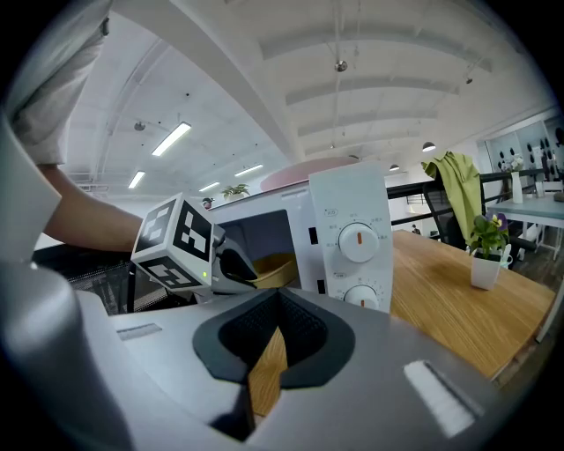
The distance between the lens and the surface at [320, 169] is 0.200 meters.
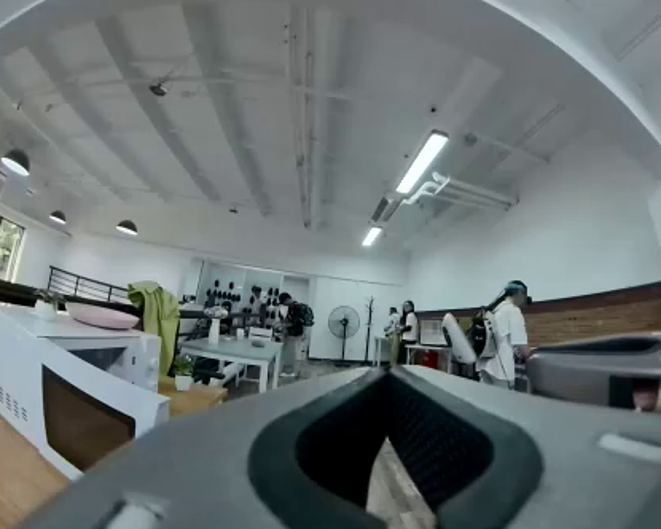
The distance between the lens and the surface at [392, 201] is 3.206 meters.
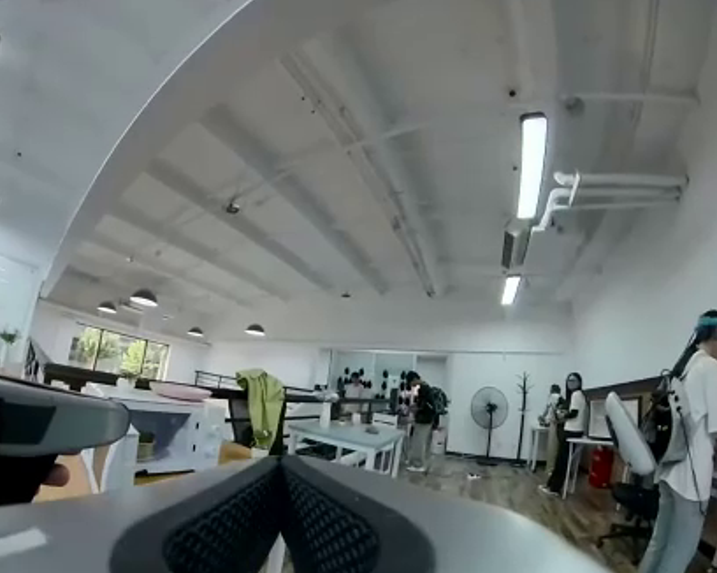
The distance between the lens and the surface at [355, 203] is 3.554 meters.
